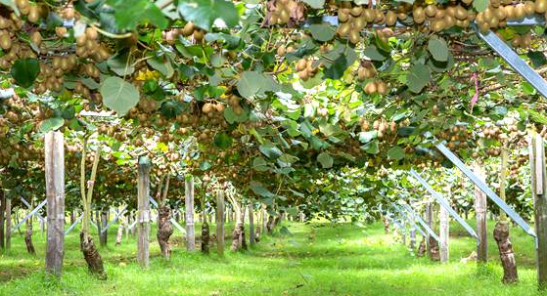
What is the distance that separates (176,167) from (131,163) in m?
1.05

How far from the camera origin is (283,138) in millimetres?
5353

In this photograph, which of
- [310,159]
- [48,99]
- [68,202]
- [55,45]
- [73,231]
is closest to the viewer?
[55,45]

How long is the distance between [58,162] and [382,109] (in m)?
6.50

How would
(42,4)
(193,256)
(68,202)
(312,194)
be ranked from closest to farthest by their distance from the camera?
(42,4)
(312,194)
(193,256)
(68,202)

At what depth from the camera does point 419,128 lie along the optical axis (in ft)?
18.0

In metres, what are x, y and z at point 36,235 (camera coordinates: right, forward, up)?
(-13.56, 35.16, -5.04)

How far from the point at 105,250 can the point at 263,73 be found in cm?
2258

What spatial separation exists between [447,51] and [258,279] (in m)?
12.3

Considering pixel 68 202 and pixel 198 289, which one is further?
pixel 68 202

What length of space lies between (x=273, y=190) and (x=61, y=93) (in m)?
4.89

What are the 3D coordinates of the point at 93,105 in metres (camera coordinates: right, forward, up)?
(-1.14, 3.89, 0.27)

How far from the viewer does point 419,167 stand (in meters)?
8.84

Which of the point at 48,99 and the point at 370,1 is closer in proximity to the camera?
the point at 370,1

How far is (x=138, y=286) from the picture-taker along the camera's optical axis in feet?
40.3

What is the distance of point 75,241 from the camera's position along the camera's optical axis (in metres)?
29.5

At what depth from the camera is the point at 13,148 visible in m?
8.92

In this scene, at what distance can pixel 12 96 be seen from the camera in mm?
4875

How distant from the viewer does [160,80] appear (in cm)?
379

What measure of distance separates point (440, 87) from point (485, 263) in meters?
11.6

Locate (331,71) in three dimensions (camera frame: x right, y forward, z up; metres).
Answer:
(0.27, 2.89, 0.36)

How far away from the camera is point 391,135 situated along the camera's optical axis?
6093 mm

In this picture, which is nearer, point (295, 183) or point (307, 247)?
point (295, 183)
